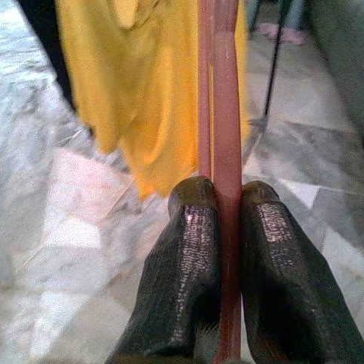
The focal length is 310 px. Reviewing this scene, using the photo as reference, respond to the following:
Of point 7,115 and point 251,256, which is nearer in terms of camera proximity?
point 251,256

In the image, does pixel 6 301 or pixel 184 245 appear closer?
pixel 184 245

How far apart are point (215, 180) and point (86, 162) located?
1036 mm

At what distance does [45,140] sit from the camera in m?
1.13

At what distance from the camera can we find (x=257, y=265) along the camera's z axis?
2.49 inches

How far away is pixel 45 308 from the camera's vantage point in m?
0.78

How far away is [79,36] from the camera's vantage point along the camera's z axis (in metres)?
0.43

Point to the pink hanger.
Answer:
(223, 113)

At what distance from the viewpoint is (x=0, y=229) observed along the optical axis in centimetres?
90.5

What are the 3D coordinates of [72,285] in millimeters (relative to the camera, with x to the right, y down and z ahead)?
(-281, 268, 812)

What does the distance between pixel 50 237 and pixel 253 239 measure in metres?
0.92

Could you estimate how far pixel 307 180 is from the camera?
1017mm

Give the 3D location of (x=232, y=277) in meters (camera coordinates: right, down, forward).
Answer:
(0.013, 0.024, 0.078)

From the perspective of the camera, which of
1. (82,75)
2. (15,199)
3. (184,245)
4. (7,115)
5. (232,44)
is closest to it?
(184,245)

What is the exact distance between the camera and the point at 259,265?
62mm

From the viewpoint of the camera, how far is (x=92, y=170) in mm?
1044

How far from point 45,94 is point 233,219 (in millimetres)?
1396

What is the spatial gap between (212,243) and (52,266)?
2.879 ft
